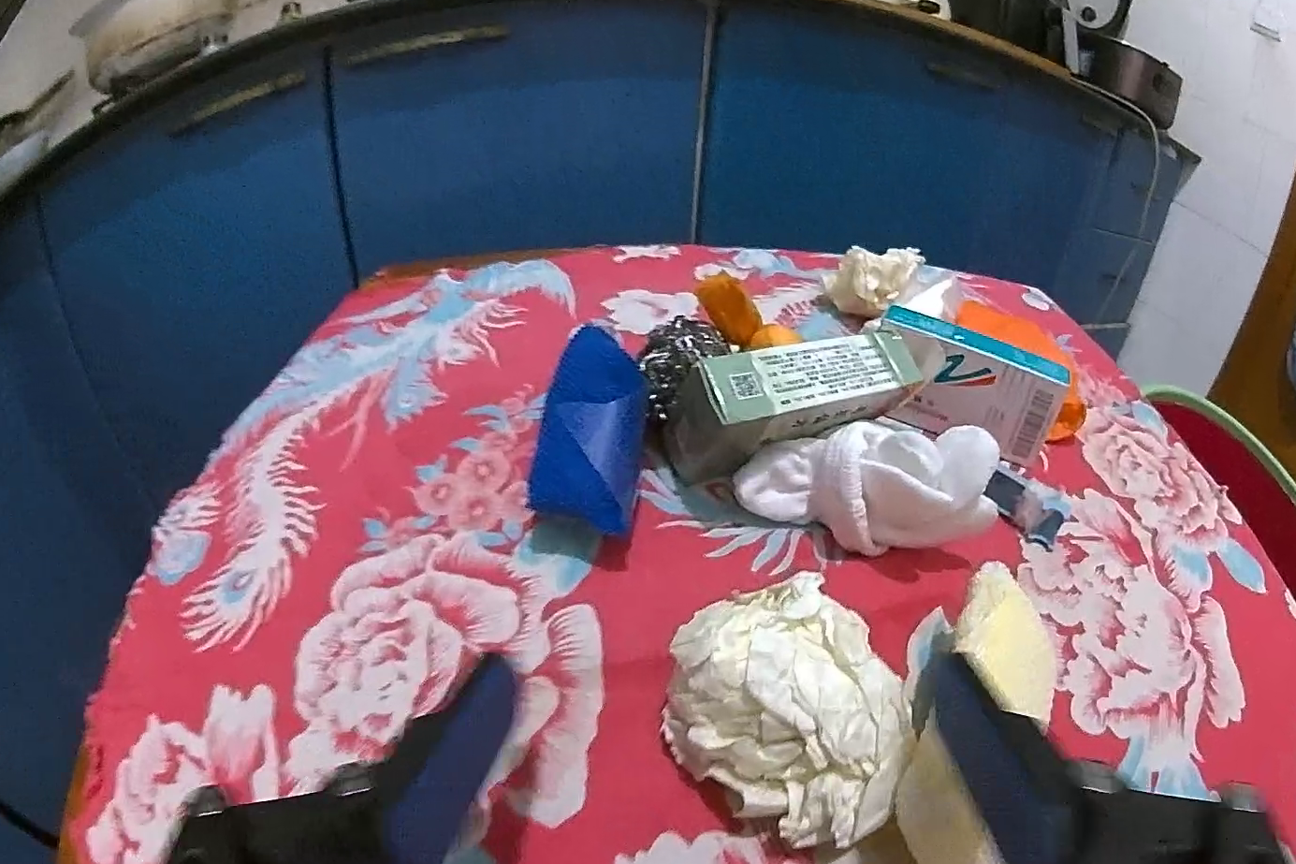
Q: Compute the depth of the white cloth @ (884, 486) in camera coordinates. Use m.
A: 0.179 meters
Q: What size is the white cloth @ (884, 486) along its longest edge? Use m.
A: 0.084 meters
Q: How wide is the white cloth @ (884, 486), so I know how far to open the claw? Use m.
A: 0.045 meters
